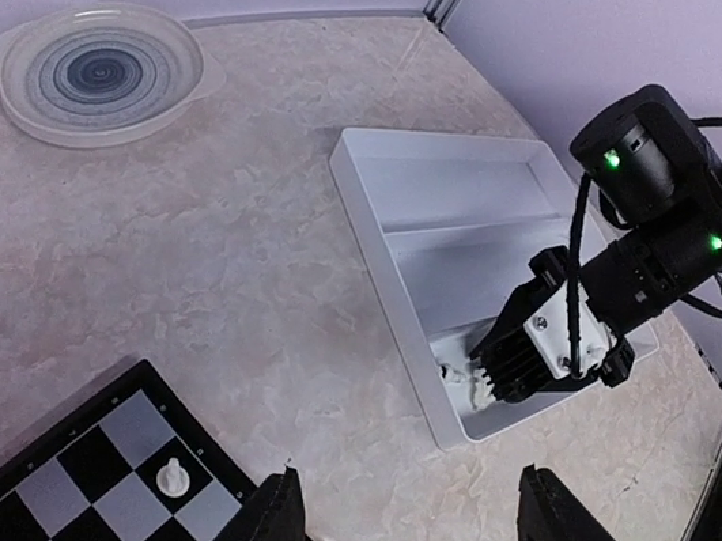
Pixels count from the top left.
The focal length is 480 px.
> How far forward of the tool tip is the white chessman seen at (174, 480), along the tool axis?
A) 276 millimetres
B) 79 millimetres
C) 147 millimetres
B
> my fingertips and the white tray seen at (452, 214), less than 100 millimetres apart?
A) Yes
B) No
B
> Teleop check: in the wrist view, should I jog up or down to line up with the white chessman seen at (174, 480), and how far?
A) down: 112 millimetres
B) up: 112 millimetres
A
> Looking at the gripper, is the white chessman seen at (174, 480) off to its left or its right?
A) right
B) left
B
